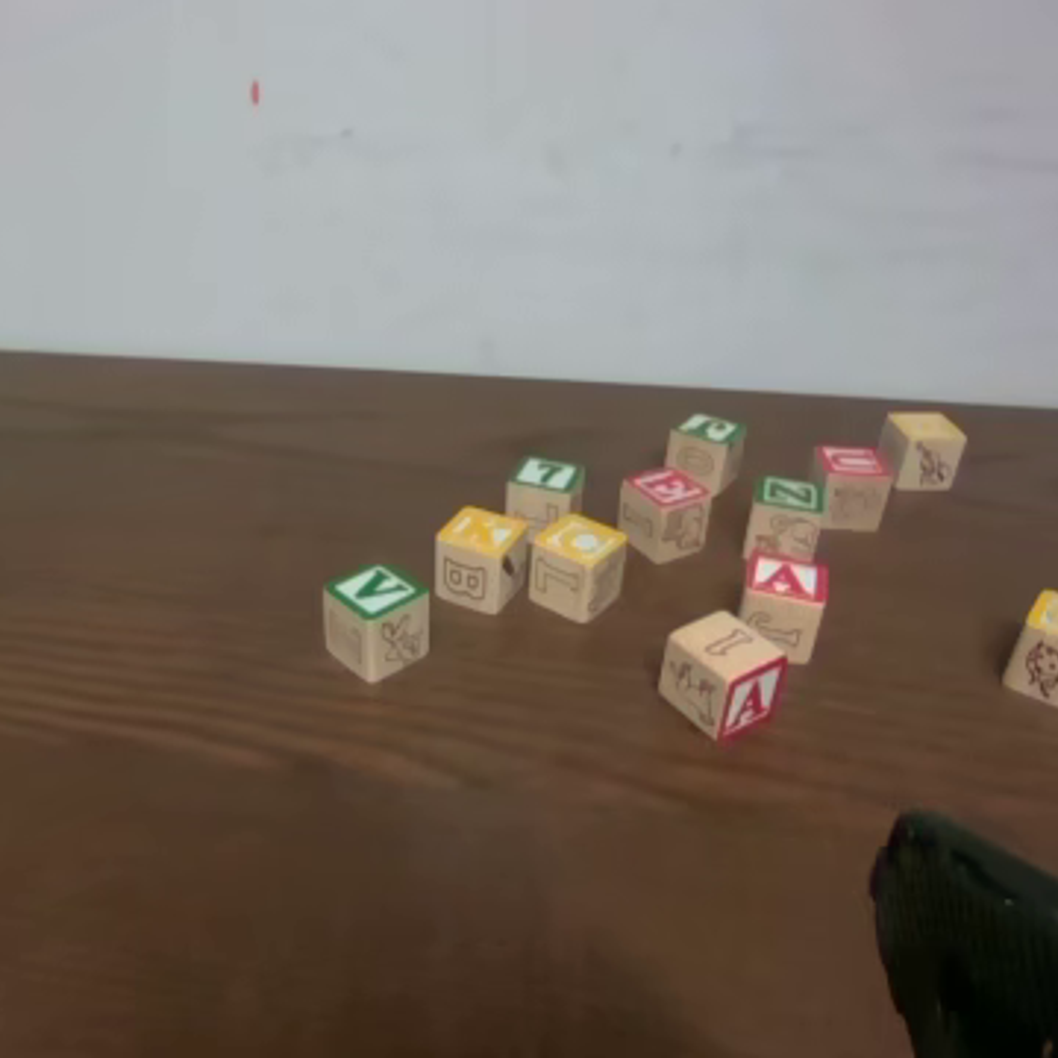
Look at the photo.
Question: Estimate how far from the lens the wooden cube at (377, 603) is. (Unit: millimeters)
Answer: That's 357 mm.

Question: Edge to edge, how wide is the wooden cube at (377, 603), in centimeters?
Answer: Looks like 3.9 cm.

